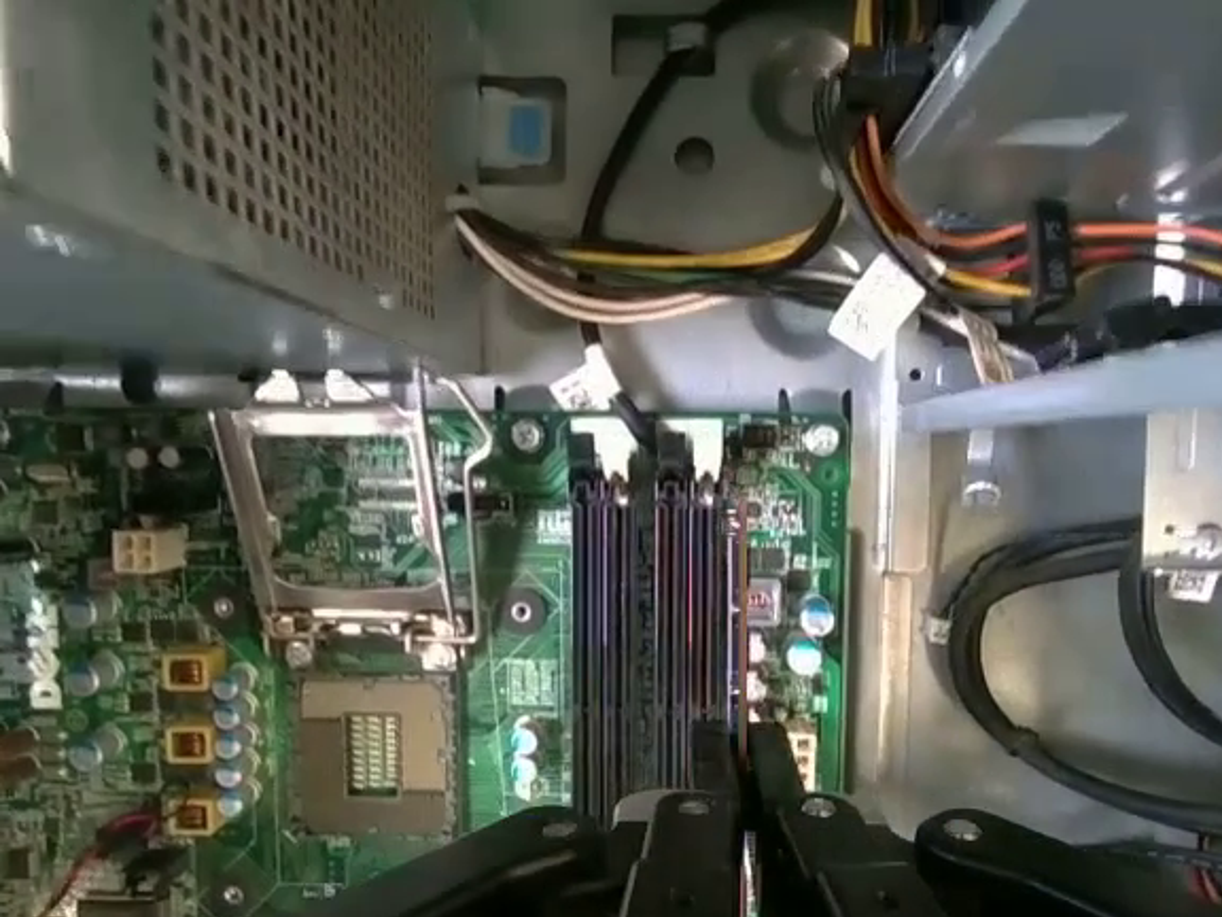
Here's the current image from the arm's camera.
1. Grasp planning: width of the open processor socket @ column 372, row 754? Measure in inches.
Around 1.5 inches.
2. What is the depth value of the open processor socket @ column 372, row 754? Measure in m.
Around 0.210 meters.
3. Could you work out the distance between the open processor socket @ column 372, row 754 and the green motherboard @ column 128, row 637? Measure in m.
Around 0.067 meters.
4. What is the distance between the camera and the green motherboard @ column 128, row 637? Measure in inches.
Around 8.2 inches.
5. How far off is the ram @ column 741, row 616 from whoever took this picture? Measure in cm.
Around 19.9 centimeters.
